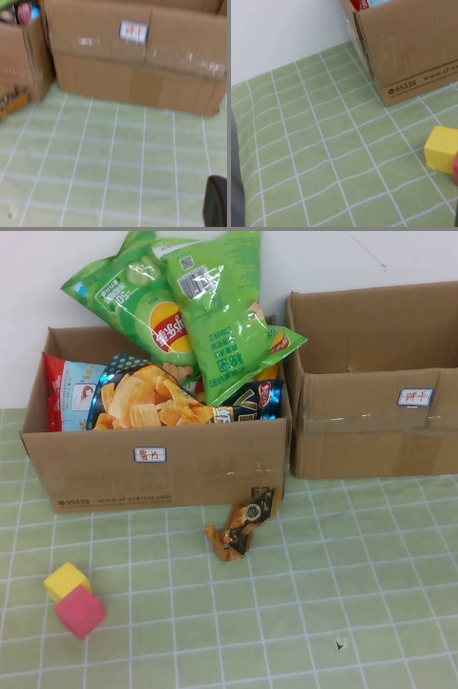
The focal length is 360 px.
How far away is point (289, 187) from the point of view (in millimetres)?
453

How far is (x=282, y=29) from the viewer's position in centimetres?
63.8

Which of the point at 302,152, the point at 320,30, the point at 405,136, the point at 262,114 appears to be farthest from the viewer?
the point at 320,30

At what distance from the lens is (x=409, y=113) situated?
489 millimetres

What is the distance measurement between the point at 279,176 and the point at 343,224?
0.124 metres

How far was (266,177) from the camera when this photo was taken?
47.9 cm

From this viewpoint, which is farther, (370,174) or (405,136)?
(405,136)

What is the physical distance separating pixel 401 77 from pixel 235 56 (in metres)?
0.329

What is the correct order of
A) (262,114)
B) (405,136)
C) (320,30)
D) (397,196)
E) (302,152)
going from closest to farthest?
(397,196) < (405,136) < (302,152) < (262,114) < (320,30)

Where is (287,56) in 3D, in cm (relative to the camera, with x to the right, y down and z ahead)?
(-10.8, -10.7, 67.5)

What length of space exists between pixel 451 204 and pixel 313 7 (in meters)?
0.410

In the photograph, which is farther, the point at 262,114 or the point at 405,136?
the point at 262,114

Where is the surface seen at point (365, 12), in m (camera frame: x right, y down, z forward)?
(0.023, -0.113, 0.403)

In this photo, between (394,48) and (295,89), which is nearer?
(394,48)

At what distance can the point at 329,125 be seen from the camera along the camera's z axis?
20.43 inches

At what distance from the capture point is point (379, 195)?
40.4 centimetres

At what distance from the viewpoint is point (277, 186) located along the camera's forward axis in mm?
460

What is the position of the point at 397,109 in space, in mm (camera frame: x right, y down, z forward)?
(75, -6, 501)

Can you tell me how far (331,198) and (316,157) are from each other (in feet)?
0.241

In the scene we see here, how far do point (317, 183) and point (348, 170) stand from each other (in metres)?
0.041

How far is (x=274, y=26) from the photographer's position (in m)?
0.631

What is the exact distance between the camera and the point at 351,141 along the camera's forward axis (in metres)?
0.481

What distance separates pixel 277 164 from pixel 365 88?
180 mm
